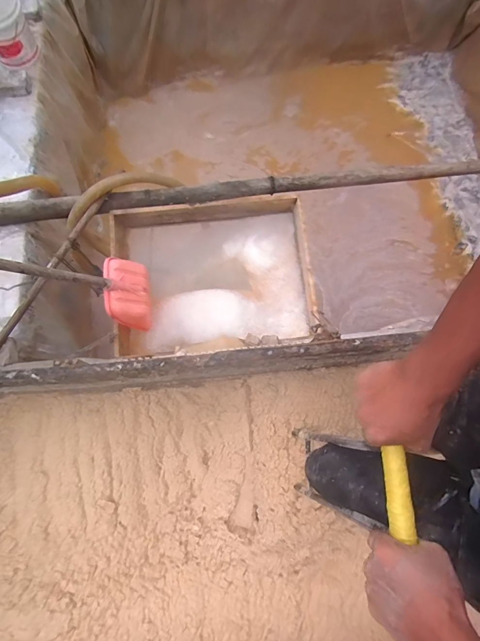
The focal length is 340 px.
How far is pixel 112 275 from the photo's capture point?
55.86 inches

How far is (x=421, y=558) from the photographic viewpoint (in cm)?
35.4

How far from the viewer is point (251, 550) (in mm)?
1026

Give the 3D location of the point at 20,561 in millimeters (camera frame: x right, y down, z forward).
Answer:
(-682, 746, 1070)

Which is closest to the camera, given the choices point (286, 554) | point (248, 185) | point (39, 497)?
point (286, 554)

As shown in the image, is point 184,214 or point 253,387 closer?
point 253,387

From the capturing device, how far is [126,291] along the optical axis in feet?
4.74

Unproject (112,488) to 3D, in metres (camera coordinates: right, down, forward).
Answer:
(-0.413, 0.544, 1.116)

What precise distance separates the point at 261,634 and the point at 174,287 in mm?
1556

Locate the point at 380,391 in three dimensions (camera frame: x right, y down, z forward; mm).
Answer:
(158, 80, 388)

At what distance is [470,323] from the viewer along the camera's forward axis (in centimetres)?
31.9

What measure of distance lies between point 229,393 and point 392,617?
0.88 meters

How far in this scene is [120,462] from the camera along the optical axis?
1136mm

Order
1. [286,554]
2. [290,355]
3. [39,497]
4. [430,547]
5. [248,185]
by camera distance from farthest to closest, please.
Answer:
[248,185], [39,497], [286,554], [290,355], [430,547]

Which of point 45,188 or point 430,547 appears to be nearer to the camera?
point 430,547

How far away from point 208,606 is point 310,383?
72.9 cm

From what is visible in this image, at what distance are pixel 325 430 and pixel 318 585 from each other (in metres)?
0.45

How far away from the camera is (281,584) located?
1.02 metres

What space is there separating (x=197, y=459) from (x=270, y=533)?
325mm

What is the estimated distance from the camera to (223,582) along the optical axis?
1040 mm

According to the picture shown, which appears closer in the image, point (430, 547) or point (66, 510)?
point (430, 547)

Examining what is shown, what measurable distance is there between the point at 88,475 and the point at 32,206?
1325 mm

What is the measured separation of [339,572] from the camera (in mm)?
1019
